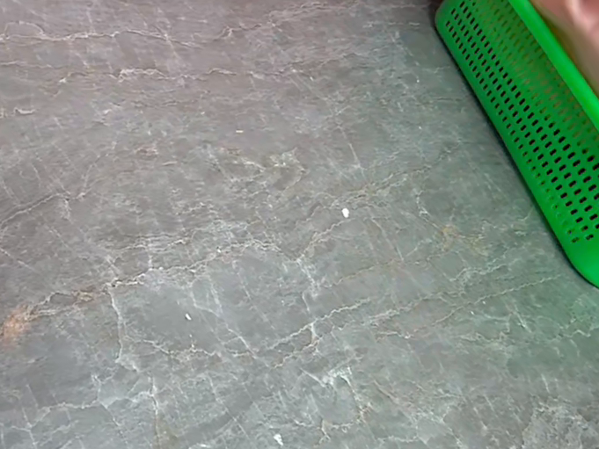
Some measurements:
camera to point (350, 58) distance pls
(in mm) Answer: Around 606 mm.
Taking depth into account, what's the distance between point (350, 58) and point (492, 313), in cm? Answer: My estimate is 23.8 cm.
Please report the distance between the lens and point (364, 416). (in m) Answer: 0.415 m.
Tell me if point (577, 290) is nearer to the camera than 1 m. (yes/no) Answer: yes
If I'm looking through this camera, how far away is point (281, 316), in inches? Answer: I'd estimate 16.2 in.
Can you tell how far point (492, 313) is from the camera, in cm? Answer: Point (492, 313) sits about 53.2 cm away.
